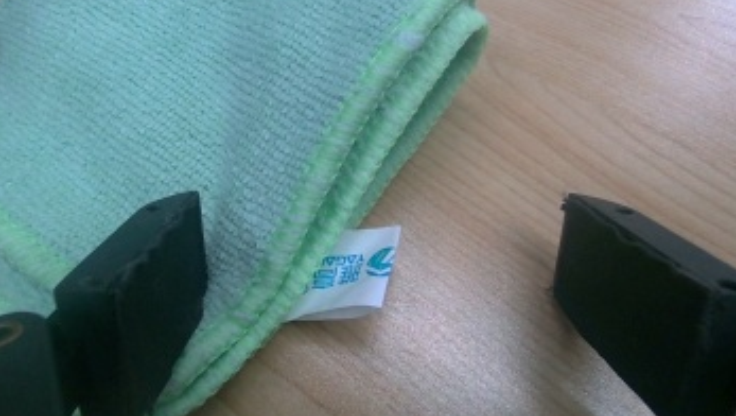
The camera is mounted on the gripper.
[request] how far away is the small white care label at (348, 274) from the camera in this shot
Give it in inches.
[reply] I'd say 3.4 in.
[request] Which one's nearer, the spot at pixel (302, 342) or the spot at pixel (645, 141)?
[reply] Looks like the spot at pixel (302, 342).
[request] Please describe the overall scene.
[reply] A folded, light green textured cloth with brighter green stitched edges lies on a surface with a light wood grain. A white tag with teal printing protrudes from its edge. Two dark gripper fingers are visible at the lower left and lower right of the view.
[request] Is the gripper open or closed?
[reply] The gripper is open.
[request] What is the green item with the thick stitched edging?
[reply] A folded cloth or towel.
